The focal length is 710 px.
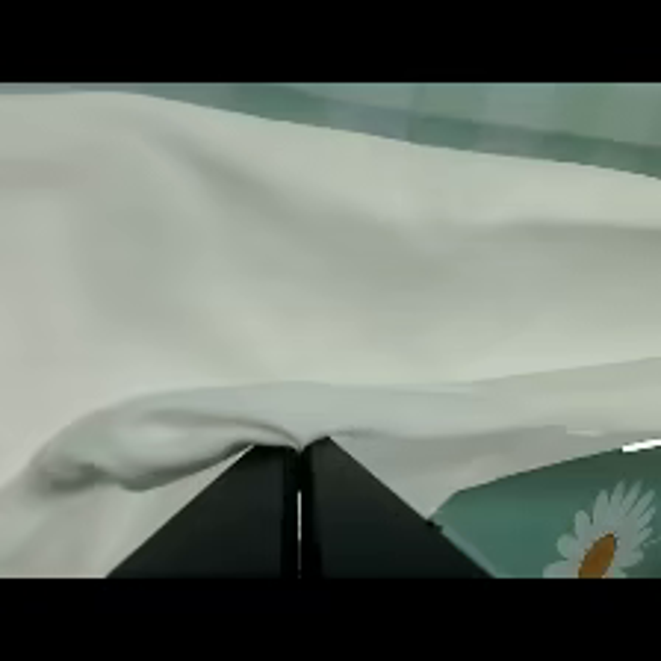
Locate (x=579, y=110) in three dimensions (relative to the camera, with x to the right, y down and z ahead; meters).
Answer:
(0.124, -0.106, 0.324)

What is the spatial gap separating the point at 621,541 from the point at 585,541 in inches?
1.85

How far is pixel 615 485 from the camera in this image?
474 mm

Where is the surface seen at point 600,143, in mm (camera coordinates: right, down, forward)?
(140, -95, 339)

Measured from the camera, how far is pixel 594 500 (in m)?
0.467

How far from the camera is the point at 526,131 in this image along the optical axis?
31.3cm

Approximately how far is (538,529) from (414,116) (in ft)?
0.921

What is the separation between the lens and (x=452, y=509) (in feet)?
1.275

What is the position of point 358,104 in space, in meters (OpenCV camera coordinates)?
(0.019, -0.089, 0.265)

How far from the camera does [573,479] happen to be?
17.46 inches

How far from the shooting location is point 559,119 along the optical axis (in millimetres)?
320

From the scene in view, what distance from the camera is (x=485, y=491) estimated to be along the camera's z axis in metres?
0.399

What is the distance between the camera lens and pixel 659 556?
1.798 feet

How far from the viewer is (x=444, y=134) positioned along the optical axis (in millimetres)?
291

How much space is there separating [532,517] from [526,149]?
230 mm
